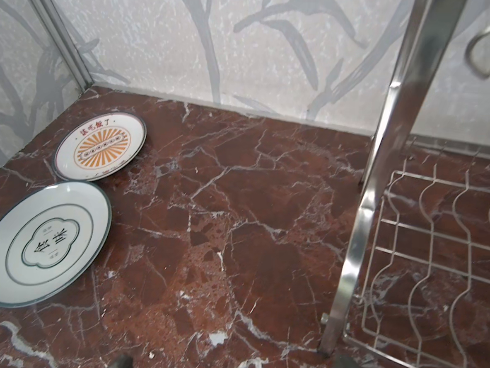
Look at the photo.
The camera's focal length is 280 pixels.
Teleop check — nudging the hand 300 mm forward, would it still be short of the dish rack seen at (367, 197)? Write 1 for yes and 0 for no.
0
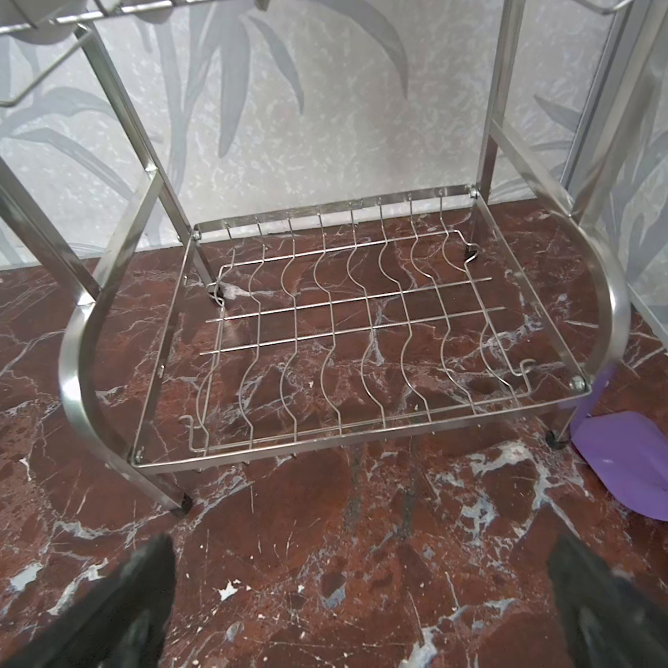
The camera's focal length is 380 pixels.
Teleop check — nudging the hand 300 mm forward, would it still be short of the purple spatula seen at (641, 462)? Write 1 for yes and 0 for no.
0
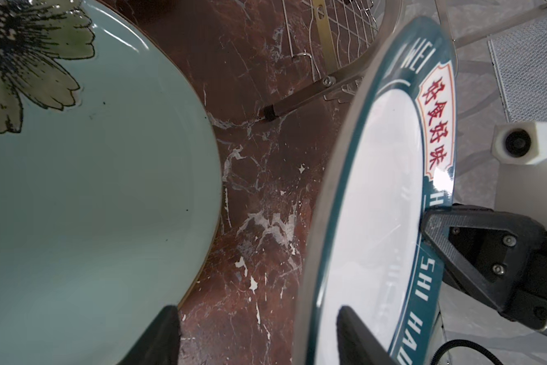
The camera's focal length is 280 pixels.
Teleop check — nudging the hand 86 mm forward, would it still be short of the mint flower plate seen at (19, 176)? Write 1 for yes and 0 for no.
0
